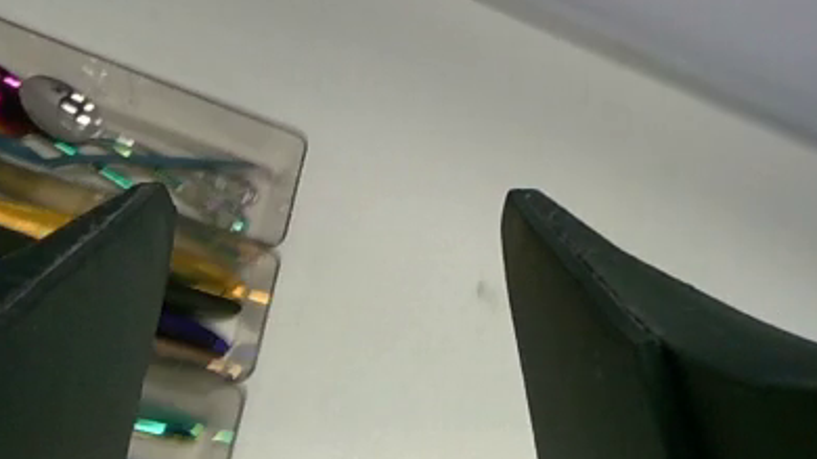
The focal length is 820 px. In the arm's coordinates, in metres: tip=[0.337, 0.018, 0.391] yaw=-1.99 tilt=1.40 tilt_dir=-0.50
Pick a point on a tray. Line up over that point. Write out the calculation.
Tray: at (271, 143)
Spot straight below the gripper: (66, 435)
Error right in the picture ≈ 0.105 m
Error up in the picture ≈ 0.199 m
Picture right, in the arm's axes = (cos(yaw), sin(yaw)) = (cos(-1.99), sin(-1.99)) = (-0.407, -0.913)
Picture up, in the arm's axes = (-sin(yaw), cos(yaw)) = (0.913, -0.407)
Move = error right × picture right + error up × picture up = 0.105 × (-0.407, -0.913) + 0.199 × (0.913, -0.407) = (0.139, -0.177) m
New position = tip + move = (0.337, 0.018) + (0.139, -0.177) = (0.476, -0.159) m
Distance to move = √(0.139² + (-0.177)²) = 0.225 m
Lined up already (within 0.02 m)? 0.225 ≥ 0.02, so no
